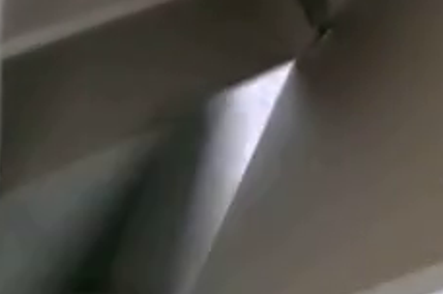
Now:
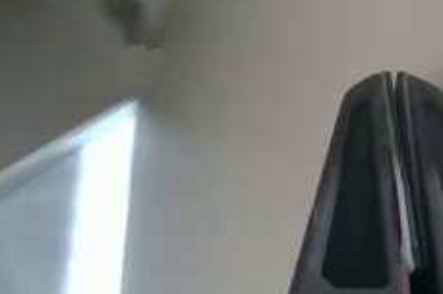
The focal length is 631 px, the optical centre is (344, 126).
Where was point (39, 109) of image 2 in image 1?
[218, 56]
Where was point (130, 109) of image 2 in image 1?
[288, 66]
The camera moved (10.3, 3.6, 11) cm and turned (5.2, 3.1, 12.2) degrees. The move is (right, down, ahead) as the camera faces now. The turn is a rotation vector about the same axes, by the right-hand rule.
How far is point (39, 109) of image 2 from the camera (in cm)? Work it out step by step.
Same point in image 1: (218, 56)
Lens distortion: small
Without the rotation = (218, 56) rotated by (-5.2, -3.1, -12.2) degrees = (177, 145)
Disparity in x = 177 - 39 = 138 px
Pixels from centre = 177 - 344 = -167 px
Depth = (focal length * move right - pixels from centre * move ahead) / disparity = (631 * 10.3 - (-167) * 11) / 138 = (6499.3 - (-1837)) / 138 = 8336.3 / 138 = 60.4 cm
